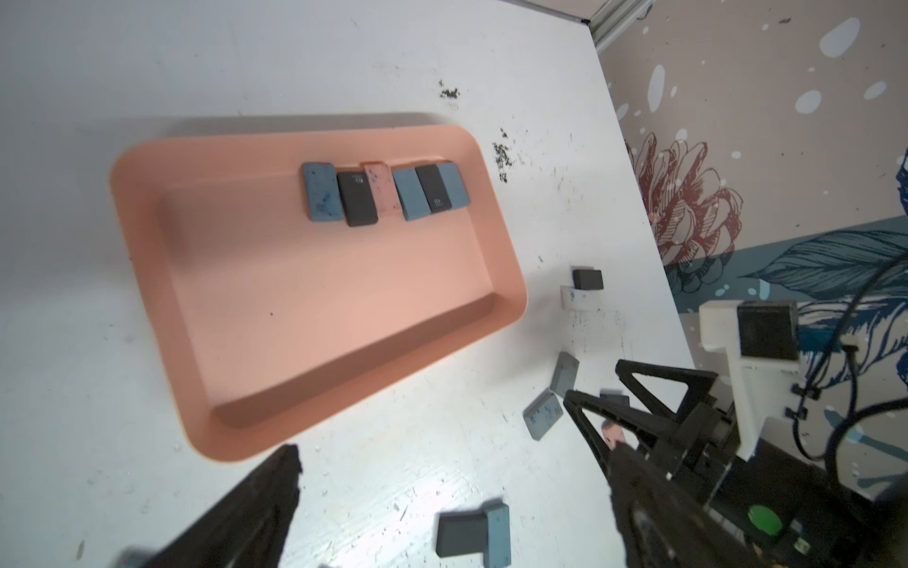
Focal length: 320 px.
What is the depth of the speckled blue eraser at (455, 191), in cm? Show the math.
Real size ~ 4.6 cm
Endpoints: (446, 163), (461, 207)
Apparent size = sqrt((461 - 446)**2 + (207 - 163)**2) = 46 px
Distance from the camera = focal length * real size / apparent size = 320 * 4.6 / 46 = 32.0 cm
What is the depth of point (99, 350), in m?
0.191
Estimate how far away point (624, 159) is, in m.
0.523
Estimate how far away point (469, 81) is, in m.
0.385
